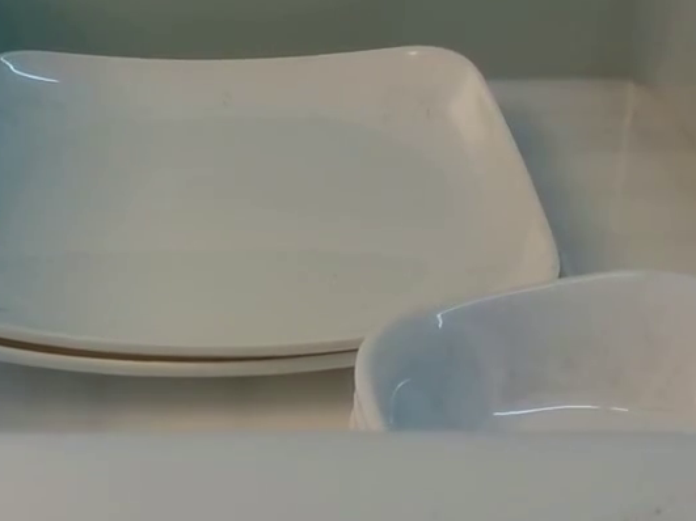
Measure the straight-line distance from the surface at [587, 263] to the surface at [313, 513]. (in centimetres) A rough figure will do. Write numbers in words. thirty-five centimetres
How far away does the surface at [587, 263] sit from the point where this was shot in centimetres? A rough figure will do. Write numbers in words. forty-seven centimetres
What's the depth of the surface at [232, 161] in this frame in centimetres? A rough figure will do. Write numbers in words. fifty centimetres
Give me the depth of the surface at [406, 402]. (in centimetres) A rough figure will do. Write numbers in words. twenty-nine centimetres
If I'm looking through this camera, how far away is the surface at [313, 513] in centimetres? A rough figure will do. Write numbers in words. thirteen centimetres
